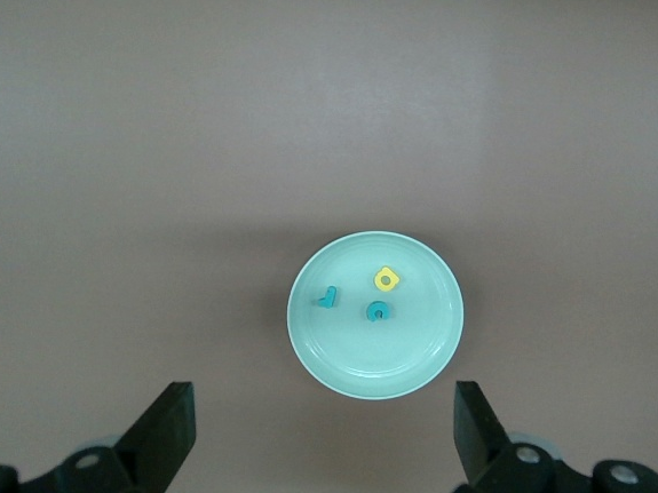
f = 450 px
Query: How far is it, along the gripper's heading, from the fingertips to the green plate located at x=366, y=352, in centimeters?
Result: about 34.8 centimeters
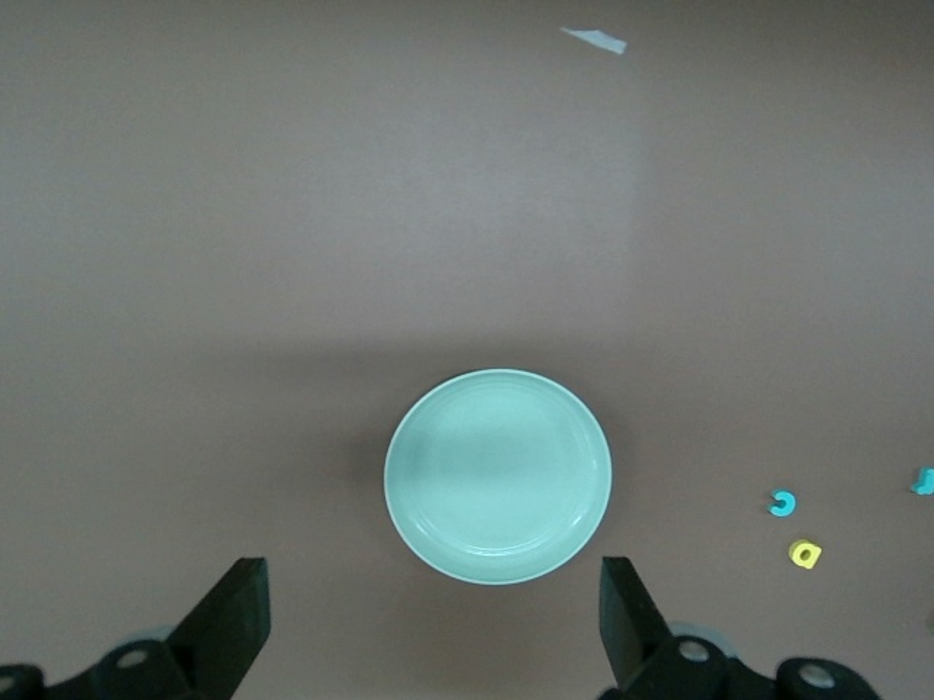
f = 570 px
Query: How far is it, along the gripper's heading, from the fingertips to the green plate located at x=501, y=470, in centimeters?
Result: about 34.1 centimeters
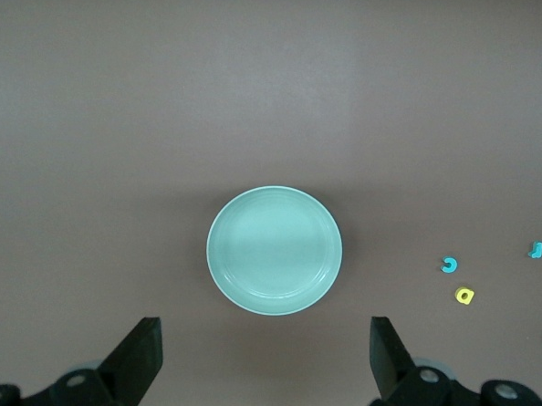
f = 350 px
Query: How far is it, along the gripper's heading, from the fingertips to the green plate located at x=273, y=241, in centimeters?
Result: about 36.6 centimeters
